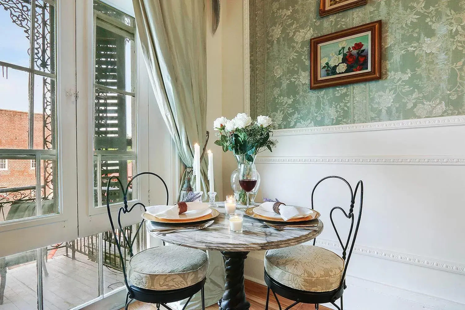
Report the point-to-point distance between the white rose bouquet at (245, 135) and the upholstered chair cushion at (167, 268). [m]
0.70 m
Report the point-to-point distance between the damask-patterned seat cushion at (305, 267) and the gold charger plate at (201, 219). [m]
0.49 m
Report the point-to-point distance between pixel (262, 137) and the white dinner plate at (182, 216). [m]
0.55 m
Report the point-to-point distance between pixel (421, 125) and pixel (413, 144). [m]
0.11 m
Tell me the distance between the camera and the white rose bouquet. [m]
1.43 m
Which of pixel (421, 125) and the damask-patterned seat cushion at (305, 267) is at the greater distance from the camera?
Pixel (421, 125)
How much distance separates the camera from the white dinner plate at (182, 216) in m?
1.26 m
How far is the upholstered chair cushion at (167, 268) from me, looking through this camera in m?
1.23 m
